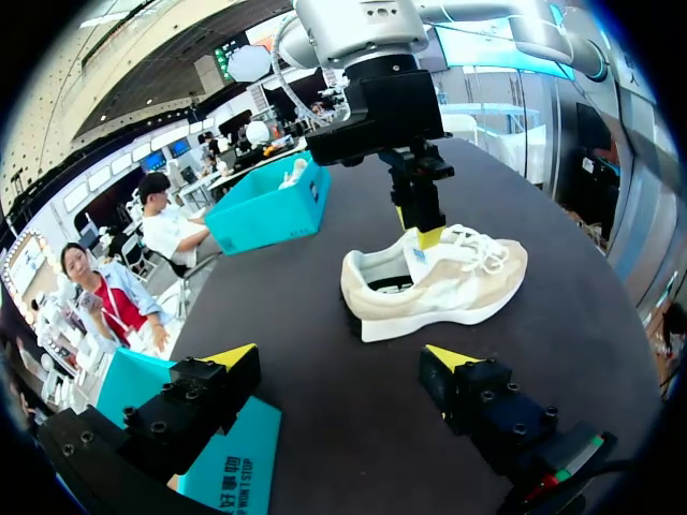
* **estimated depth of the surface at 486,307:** 25.1 cm
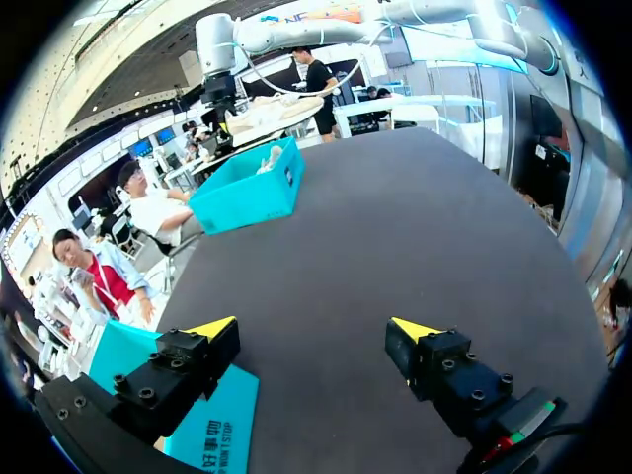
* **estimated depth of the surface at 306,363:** 25.9 cm
